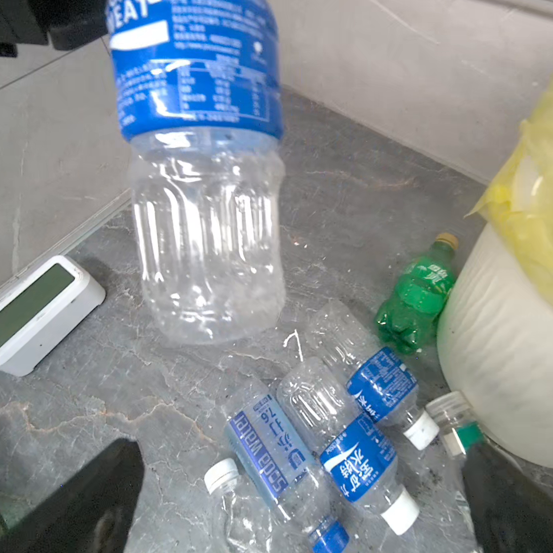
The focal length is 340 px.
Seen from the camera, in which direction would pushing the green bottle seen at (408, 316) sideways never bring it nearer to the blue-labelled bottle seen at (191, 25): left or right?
right
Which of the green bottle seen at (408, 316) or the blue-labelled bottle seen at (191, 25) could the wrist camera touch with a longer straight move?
the green bottle
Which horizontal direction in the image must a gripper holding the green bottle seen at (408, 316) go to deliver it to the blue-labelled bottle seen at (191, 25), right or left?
left
